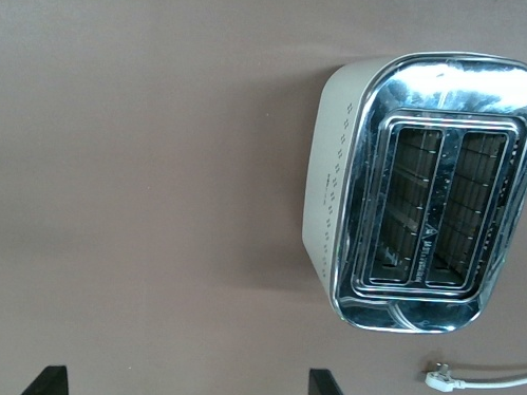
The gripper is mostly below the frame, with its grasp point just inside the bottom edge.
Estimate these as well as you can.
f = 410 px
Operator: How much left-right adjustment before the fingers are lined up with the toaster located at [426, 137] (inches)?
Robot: Right 7.3 inches.
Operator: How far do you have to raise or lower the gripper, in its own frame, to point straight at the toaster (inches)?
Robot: Up 4.5 inches.
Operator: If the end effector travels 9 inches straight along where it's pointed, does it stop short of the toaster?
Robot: No.
